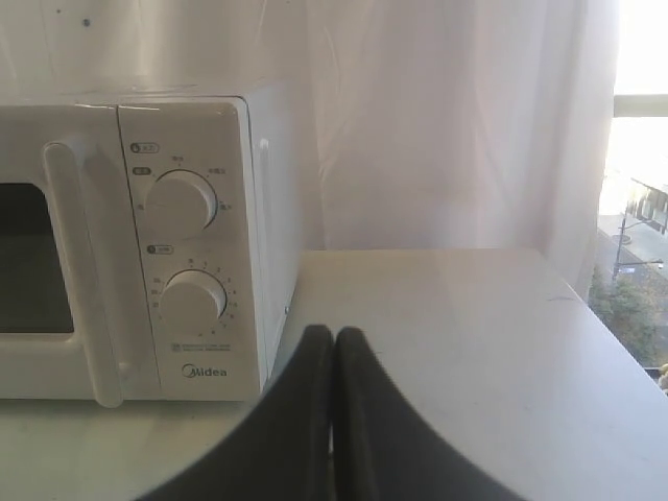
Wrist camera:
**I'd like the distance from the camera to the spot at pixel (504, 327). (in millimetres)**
480mm

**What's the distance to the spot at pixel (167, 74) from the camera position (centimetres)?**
63.6cm

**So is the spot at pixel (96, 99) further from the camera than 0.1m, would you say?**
Yes

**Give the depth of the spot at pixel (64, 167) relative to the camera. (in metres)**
0.308m

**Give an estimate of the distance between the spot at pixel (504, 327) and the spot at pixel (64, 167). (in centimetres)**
38.4cm

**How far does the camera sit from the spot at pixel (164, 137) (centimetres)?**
30.7cm

